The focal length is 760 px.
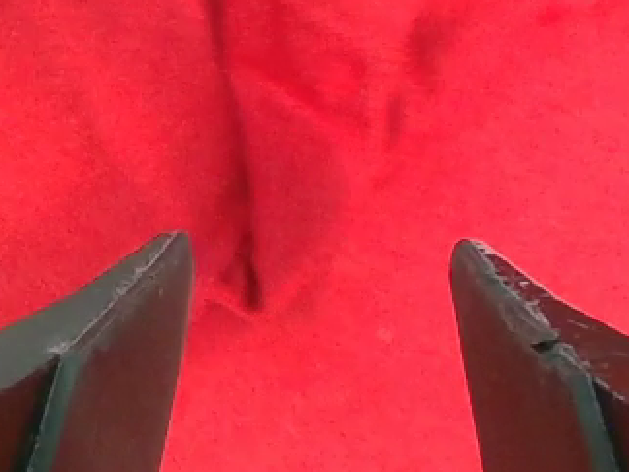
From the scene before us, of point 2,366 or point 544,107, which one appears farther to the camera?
point 544,107

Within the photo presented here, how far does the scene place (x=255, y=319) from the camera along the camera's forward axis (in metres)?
0.20

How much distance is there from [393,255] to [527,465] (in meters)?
0.12

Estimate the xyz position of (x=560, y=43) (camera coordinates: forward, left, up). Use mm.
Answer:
(225, -75, 59)

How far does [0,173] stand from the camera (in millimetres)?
181

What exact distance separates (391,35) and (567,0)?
2.95 inches

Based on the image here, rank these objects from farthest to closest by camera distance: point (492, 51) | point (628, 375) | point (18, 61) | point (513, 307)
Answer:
1. point (492, 51)
2. point (18, 61)
3. point (513, 307)
4. point (628, 375)

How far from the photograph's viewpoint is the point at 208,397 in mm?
202

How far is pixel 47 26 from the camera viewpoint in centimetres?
18.3

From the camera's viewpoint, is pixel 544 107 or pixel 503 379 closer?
pixel 503 379

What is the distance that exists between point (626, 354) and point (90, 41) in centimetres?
14.6

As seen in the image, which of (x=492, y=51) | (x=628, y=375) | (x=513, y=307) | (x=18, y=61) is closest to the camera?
(x=628, y=375)

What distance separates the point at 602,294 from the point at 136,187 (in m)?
0.14

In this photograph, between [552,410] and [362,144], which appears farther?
[362,144]

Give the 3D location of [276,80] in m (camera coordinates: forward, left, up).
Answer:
(0.189, 0.010, 0.039)

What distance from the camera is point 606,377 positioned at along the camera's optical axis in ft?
0.28

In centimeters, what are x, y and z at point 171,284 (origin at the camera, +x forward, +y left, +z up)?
(13.7, 2.5, -0.8)

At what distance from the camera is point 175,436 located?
200mm

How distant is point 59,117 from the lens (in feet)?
0.60

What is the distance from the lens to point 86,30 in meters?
0.18

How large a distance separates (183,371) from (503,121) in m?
0.12

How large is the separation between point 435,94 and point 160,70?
0.08 metres

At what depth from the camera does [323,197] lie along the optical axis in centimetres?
20.2
